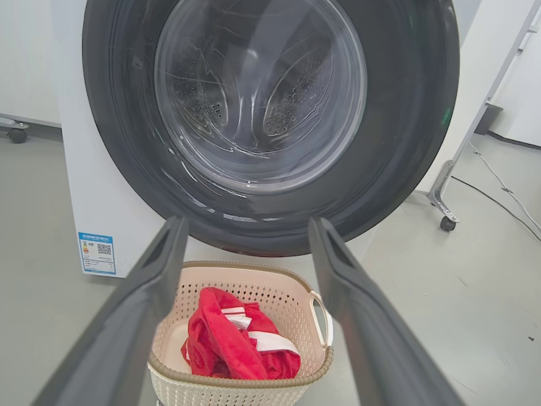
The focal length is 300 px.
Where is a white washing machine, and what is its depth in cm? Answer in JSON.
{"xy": [257, 73], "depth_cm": 48.4}
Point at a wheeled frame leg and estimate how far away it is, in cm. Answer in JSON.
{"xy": [434, 196], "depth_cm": 128.3}
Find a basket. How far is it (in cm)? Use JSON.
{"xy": [270, 286], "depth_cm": 61.6}
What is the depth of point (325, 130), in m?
0.494
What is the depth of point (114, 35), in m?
0.406
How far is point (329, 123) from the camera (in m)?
0.487
